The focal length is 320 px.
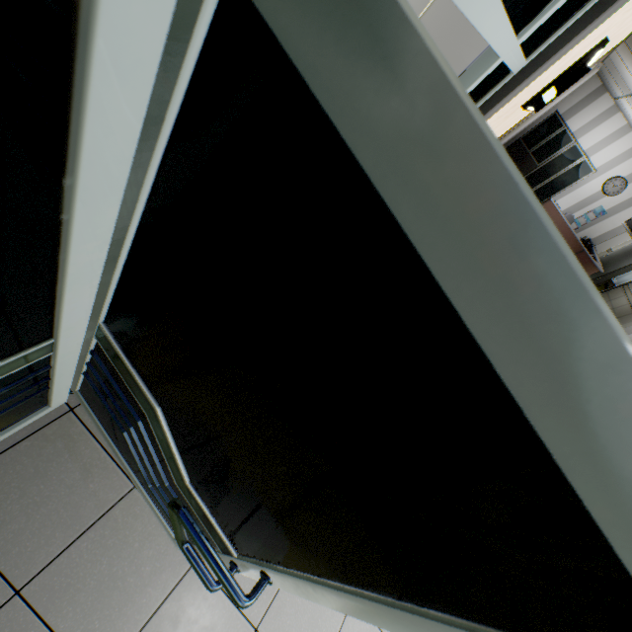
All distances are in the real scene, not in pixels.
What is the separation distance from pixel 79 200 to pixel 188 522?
2.77 ft

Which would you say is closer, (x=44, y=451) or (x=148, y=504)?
(x=44, y=451)

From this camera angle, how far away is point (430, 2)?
1.90m

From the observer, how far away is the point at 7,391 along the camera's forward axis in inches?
39.4

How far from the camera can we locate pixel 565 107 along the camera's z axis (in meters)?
9.61

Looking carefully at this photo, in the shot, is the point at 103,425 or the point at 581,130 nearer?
the point at 103,425

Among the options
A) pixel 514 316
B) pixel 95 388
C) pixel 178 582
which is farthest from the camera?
pixel 178 582

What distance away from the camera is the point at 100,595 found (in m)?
1.38

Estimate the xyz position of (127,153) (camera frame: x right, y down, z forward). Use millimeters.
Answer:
(-256, -221, 429)

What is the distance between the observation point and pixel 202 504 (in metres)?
1.06

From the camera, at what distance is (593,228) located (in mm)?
10547

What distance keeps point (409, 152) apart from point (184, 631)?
217 cm

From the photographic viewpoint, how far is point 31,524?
4.41ft

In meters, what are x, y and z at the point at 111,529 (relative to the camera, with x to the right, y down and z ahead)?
(-0.97, 1.01, 1.49)

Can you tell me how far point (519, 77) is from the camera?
1.82m

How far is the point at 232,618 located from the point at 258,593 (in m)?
1.10

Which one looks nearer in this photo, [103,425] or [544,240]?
[544,240]

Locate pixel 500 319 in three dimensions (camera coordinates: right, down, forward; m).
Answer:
(0.16, 0.00, 0.28)

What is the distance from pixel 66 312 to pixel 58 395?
0.90 metres

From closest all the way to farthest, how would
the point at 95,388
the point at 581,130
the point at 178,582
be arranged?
the point at 95,388 → the point at 178,582 → the point at 581,130

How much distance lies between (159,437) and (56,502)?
87 cm

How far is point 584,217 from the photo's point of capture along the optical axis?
415 inches

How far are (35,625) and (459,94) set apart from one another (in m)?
2.10
